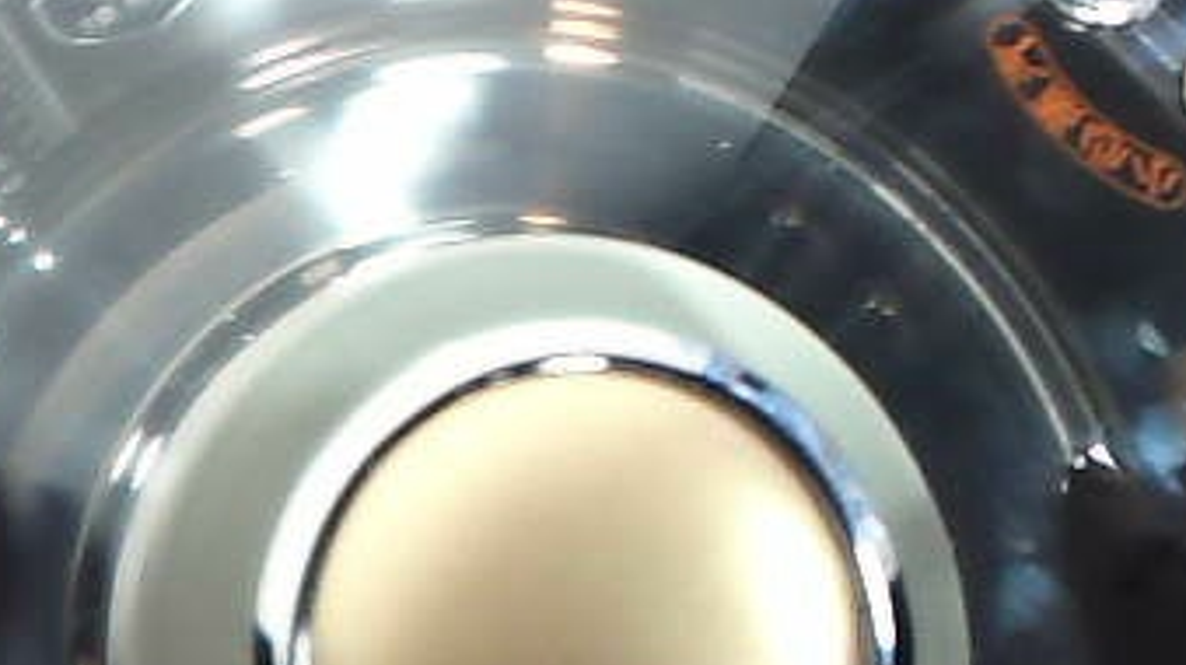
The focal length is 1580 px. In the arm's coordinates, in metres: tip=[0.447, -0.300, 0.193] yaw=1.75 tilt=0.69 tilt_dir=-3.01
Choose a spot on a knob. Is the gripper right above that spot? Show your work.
Knob: pixel (582, 663)
Going straight down, the gripper lands at: (536, 512)
Offset right in the picture ≈ 0.003 m
Offset up in the picture ≈ -0.013 m
Picture right, in the arm's axes = (cos(yaw), sin(yaw)) = (cos(1.75), sin(1.75)) = (-0.178, 0.984)
Picture up, in the arm's axes = (-sin(yaw), cos(yaw)) = (-0.984, -0.178)
Move = offset right × picture right + offset up × picture up = 0.003 × (-0.178, 0.984) + (-0.013) × (-0.984, -0.178) = (0.012, 0.005) m
Goal = tip + move = (0.447, -0.300) + (0.012, 0.005) = (0.459, -0.295) m
Length of the move = √(0.012² + 0.005²) = 0.013 m
Lined up (within 0.02 m)? 0.013 < 0.02, so yes
